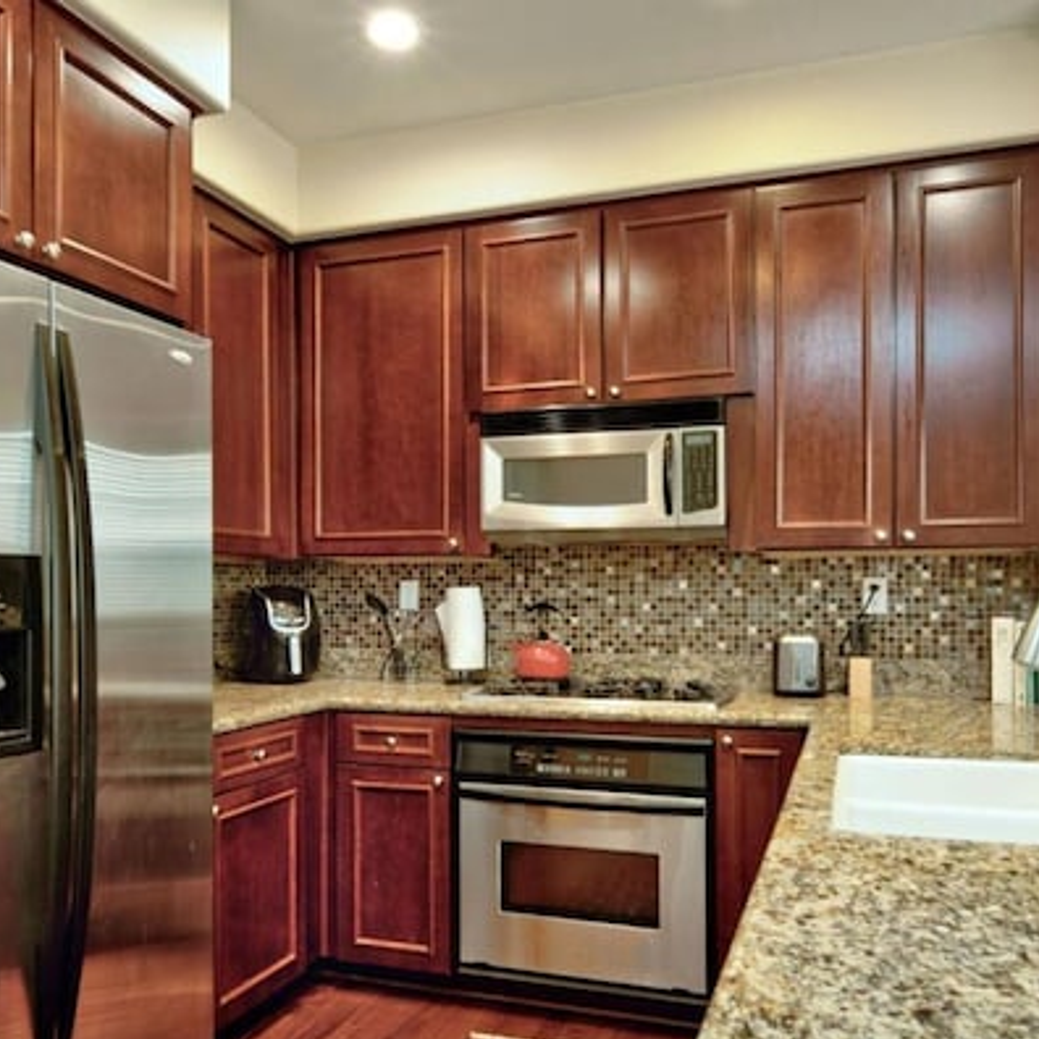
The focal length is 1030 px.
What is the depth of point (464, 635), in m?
3.326
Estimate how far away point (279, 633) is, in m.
3.268
